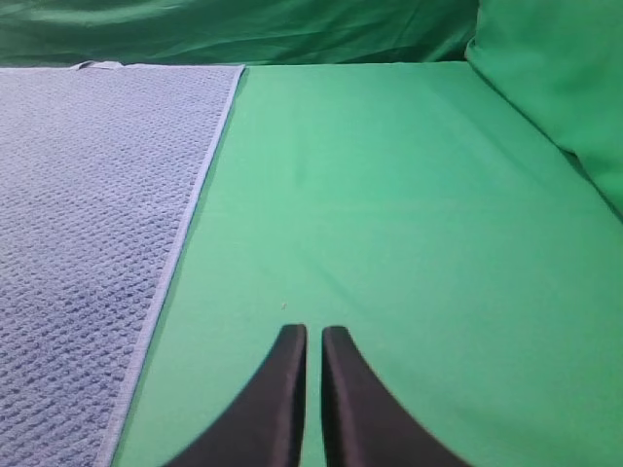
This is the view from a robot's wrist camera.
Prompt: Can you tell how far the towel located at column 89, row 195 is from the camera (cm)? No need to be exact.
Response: Approx. 44 cm.

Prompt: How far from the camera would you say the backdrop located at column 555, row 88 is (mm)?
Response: Approx. 515 mm.

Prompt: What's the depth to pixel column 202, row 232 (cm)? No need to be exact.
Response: Approx. 41 cm.

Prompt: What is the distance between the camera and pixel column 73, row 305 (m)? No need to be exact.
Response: Approx. 0.34 m.

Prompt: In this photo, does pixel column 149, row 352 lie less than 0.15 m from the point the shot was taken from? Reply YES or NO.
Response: NO.

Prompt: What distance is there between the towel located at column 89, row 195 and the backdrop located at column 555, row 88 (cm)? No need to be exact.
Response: Approx. 40 cm.

